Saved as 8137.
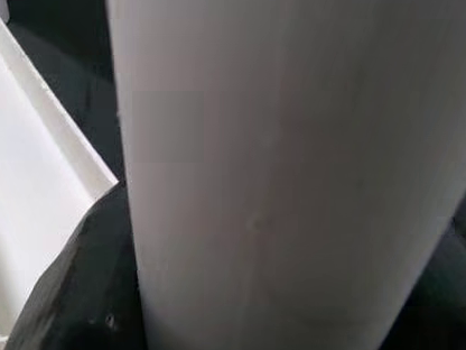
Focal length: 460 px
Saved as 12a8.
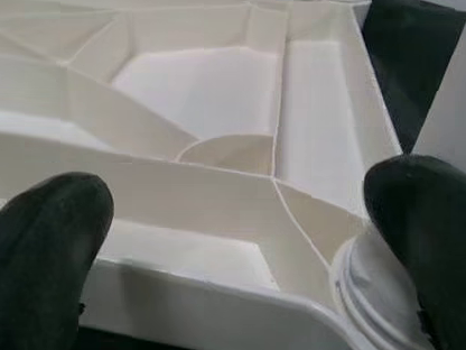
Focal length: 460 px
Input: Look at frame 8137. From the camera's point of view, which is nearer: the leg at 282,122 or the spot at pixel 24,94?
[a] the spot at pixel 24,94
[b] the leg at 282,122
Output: b
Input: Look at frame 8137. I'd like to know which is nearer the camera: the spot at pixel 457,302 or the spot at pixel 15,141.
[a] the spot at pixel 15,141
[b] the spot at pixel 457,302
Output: b
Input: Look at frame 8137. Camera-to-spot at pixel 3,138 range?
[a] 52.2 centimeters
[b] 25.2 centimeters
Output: b
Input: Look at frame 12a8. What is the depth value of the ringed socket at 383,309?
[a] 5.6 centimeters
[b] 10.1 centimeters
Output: b
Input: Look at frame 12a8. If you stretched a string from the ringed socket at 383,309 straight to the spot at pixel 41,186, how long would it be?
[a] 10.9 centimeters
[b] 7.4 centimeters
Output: b
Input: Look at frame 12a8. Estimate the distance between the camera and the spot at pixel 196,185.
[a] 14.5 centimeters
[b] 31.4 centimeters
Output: a
